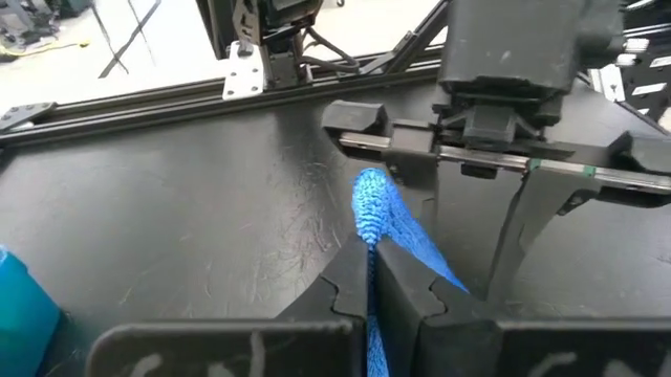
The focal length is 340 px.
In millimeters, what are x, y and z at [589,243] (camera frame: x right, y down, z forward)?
(187, 38, 250)

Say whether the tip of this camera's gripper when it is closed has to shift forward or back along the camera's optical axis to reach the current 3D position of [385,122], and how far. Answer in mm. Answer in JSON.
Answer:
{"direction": "forward", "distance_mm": 79}

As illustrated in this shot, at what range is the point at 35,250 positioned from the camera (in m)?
0.30

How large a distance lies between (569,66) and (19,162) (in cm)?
53.5

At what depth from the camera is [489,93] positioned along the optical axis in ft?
0.48

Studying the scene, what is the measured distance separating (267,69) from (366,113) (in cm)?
28.2

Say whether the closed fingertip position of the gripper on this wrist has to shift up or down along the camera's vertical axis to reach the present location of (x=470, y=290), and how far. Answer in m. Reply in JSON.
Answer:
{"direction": "down", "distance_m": 0.049}

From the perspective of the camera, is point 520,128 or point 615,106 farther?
point 615,106

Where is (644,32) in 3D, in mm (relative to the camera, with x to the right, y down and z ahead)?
(412, -215, 454)

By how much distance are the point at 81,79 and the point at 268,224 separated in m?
3.07

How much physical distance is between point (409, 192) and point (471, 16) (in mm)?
91

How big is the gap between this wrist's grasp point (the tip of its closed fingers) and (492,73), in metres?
0.08

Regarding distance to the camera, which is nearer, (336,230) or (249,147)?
(336,230)

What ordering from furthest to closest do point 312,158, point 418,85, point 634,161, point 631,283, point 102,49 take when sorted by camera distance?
point 102,49
point 418,85
point 312,158
point 631,283
point 634,161

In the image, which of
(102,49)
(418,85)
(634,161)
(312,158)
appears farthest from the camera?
(102,49)

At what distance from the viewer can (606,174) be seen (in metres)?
0.15

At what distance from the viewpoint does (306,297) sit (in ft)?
0.21

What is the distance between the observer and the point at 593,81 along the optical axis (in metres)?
0.39

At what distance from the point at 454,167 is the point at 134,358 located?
31.7cm

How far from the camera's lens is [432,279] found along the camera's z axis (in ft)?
0.24

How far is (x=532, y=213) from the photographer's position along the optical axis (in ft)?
0.52

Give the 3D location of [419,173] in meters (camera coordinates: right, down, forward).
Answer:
(0.043, -0.010, 0.180)

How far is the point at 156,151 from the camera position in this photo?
386mm

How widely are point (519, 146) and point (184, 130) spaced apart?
0.37 m

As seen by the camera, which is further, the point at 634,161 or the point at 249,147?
the point at 249,147

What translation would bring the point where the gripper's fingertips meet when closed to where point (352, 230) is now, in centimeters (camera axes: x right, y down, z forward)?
(0.2, 1.3, 17.0)

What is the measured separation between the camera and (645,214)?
26.3cm
